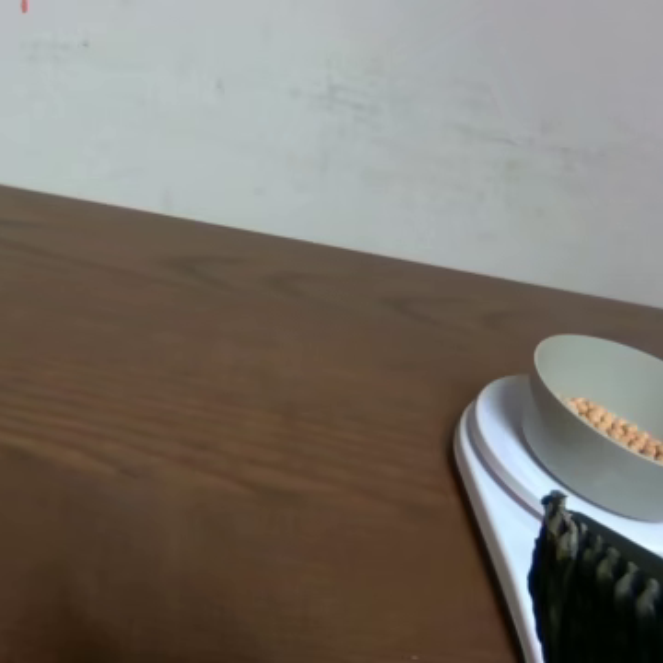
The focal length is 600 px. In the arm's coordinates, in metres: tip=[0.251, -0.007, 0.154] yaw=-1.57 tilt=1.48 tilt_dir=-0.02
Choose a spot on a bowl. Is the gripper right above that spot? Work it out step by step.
Bowl: pixel (595, 369)
Going straight down, the gripper lands: below the picture
Error right in the picture ≈ 0.233 m
Error up in the picture ≈ 0.243 m
Picture right, in the arm's axes = (cos(yaw), sin(yaw)) = (cos(-1.57), sin(-1.57)) = (0.001, -1.000)
Picture up, in the arm's axes = (-sin(yaw), cos(yaw)) = (1.000, 0.001)
Move = error right × picture right + error up × picture up = 0.233 × (0.001, -1.000) + 0.243 × (1.000, 0.001) = (0.243, -0.233) m
Target = tip + move = (0.251, -0.007) + (0.243, -0.233) = (0.494, -0.240) m
Distance to move = √(0.243² + (-0.233)²) = 0.337 m
Lined up (within 0.02 m)? 0.337 ≥ 0.02, so no
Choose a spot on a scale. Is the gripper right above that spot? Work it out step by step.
Scale: pixel (509, 481)
Going straight down, the gripper lands: below the picture
Error right in the picture ≈ 0.164 m
Error up in the picture ≈ 0.170 m
Picture right, in the arm's axes = (cos(yaw), sin(yaw)) = (cos(-1.57), sin(-1.57)) = (0.001, -1.000)
Picture up, in the arm's axes = (-sin(yaw), cos(yaw)) = (1.000, 0.001)
Move = error right × picture right + error up × picture up = 0.164 × (0.001, -1.000) + 0.170 × (1.000, 0.001) = (0.170, -0.164) m
Target = tip + move = (0.251, -0.007) + (0.170, -0.164) = (0.421, -0.171) m
Distance to move = √(0.170² + (-0.164)²) = 0.236 m
Lined up (within 0.02 m)? 0.236 ≥ 0.02, so no
